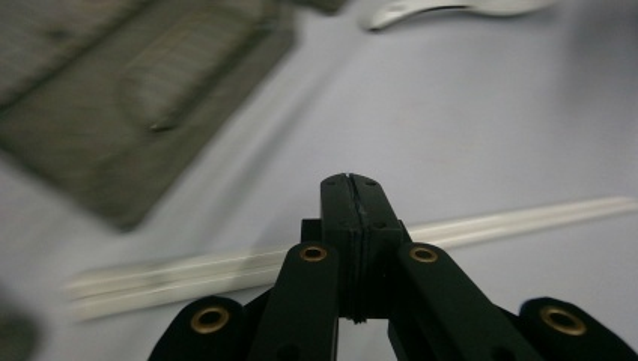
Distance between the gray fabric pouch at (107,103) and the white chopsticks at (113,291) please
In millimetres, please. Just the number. 77
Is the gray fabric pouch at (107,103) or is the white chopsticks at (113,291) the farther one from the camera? white chopsticks
